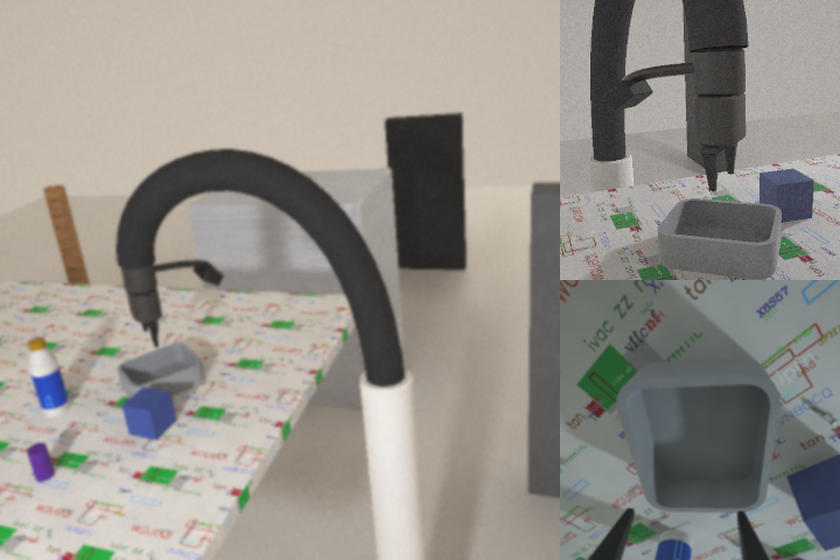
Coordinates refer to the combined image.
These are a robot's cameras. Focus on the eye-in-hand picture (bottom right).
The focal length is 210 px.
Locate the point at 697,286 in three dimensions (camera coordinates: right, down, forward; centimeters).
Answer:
(-0.1, -9.0, 15.9)

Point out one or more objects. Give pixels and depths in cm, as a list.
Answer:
- tray (702, 433): 21.2 cm
- cube (836, 504): 17.8 cm
- bolt (824, 415): 19.2 cm

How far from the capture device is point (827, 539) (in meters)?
0.194

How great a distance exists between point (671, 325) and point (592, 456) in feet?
0.541

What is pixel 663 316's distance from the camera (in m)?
0.168

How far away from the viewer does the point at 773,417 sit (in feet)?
0.508

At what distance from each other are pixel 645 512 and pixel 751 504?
0.156 meters

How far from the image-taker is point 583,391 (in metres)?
0.202

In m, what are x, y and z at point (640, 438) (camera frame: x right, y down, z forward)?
(-0.051, 0.018, 0.186)

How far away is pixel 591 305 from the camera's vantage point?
16.9cm

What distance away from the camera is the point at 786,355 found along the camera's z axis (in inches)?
6.89

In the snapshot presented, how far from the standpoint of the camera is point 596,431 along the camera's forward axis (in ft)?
0.731

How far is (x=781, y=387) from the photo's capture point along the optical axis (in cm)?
18.8

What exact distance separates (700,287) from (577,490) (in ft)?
0.874
